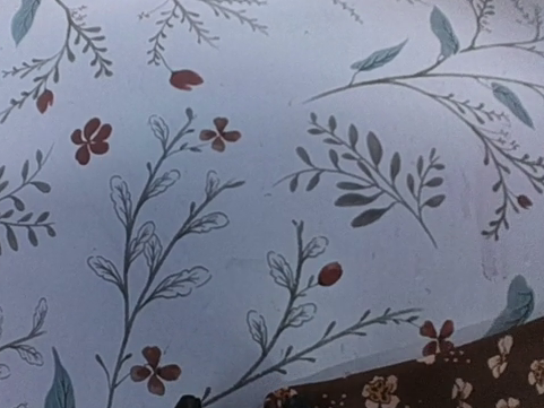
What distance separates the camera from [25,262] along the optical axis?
109mm

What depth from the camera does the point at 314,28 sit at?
0.448 ft

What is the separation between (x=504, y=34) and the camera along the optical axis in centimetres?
14.0

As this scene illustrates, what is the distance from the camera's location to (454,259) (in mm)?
110

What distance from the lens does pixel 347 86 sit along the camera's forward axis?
0.421 feet

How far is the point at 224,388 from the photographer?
9.9cm

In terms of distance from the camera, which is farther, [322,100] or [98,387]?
[322,100]

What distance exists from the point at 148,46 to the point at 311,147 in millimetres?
74

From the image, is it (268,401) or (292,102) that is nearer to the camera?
(268,401)

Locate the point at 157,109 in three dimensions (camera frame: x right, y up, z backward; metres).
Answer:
(-0.039, 0.033, -0.125)

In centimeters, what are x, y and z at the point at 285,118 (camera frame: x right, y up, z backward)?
(0.5, 2.8, -12.4)

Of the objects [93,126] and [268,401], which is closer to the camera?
[268,401]

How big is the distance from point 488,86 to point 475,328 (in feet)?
0.295

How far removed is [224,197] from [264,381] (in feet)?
0.182

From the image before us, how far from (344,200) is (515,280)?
6.4cm

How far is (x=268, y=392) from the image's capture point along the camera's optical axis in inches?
3.88

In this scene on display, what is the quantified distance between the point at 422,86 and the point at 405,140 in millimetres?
25

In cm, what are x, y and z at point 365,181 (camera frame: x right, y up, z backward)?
(2.9, 0.7, -11.8)

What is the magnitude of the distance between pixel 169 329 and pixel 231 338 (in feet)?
0.060

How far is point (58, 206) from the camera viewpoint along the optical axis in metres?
0.115

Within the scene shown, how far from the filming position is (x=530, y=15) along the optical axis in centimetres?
14.5
